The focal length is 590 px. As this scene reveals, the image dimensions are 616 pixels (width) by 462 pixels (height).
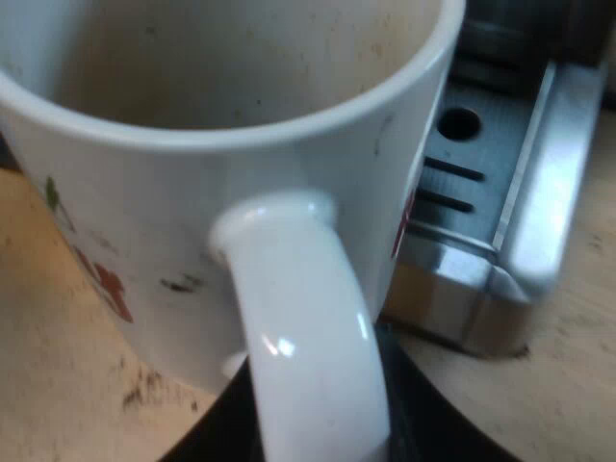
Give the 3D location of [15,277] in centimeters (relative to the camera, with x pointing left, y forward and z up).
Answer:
(15.8, 31.2, -1.9)

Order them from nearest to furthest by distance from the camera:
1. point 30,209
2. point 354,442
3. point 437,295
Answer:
point 354,442, point 437,295, point 30,209

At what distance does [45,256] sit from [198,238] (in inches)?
10.19

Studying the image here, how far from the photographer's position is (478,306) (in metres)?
0.233

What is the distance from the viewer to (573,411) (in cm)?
25.8

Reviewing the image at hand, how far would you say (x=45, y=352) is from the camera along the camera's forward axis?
291 mm

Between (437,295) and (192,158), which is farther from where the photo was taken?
(437,295)

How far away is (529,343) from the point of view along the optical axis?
0.899ft

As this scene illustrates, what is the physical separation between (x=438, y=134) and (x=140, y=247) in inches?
7.61

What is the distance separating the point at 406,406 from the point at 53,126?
60 mm

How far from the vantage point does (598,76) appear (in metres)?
0.273

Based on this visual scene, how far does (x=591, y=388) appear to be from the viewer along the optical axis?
26.2 cm

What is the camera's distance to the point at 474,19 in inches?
10.63

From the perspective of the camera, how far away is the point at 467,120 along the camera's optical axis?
0.270 metres

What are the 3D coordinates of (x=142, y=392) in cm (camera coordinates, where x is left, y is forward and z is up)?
(8.1, 27.5, -7.0)

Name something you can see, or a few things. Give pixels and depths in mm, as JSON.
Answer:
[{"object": "white mug", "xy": [192, 221], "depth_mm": 87}]

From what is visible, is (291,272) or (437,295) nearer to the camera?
(291,272)

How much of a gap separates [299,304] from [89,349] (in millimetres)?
243
